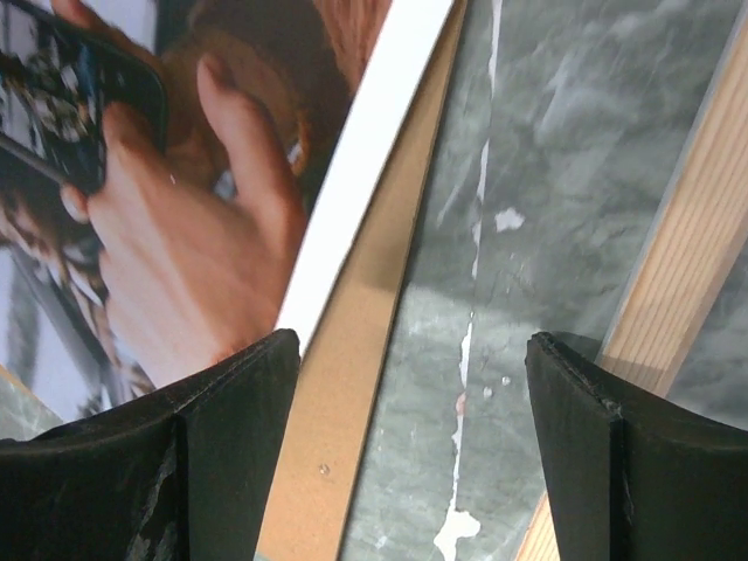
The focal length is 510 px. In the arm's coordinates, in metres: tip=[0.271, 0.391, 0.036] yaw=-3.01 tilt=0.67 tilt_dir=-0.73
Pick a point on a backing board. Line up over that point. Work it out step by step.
Backing board: pixel (371, 316)
Going straight down, the gripper lands at: (445, 314)
Gap right in the image ~ -0.027 m
Gap up in the image ~ -0.006 m
Image right, in the arm's axes = (cos(yaw), sin(yaw)) = (cos(-3.01), sin(-3.01)) = (-0.991, -0.131)
Image up, in the arm's axes = (-sin(yaw), cos(yaw)) = (0.131, -0.991)
Move = gap right * image right + gap up * image up = -0.027 * (-0.991, -0.131) + (-0.006) * (0.131, -0.991) = (0.026, 0.009) m
New position = tip + move = (0.271, 0.391) + (0.026, 0.009) = (0.297, 0.400) m
Distance to move = sqrt(0.026**2 + 0.009**2) = 0.028 m
Lined up to begin with (within 0.02 m)? 0.028 >= 0.02, so no
